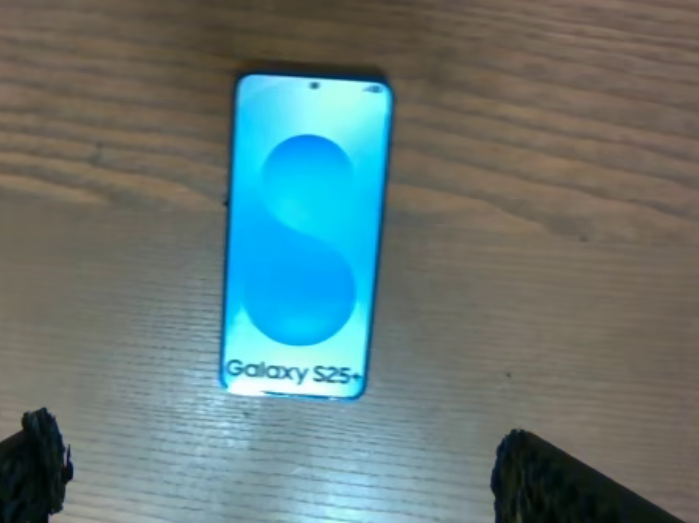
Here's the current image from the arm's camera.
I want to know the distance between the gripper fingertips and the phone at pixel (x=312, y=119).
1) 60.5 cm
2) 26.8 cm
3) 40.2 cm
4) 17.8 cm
4

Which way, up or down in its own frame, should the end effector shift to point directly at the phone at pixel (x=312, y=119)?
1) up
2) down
1

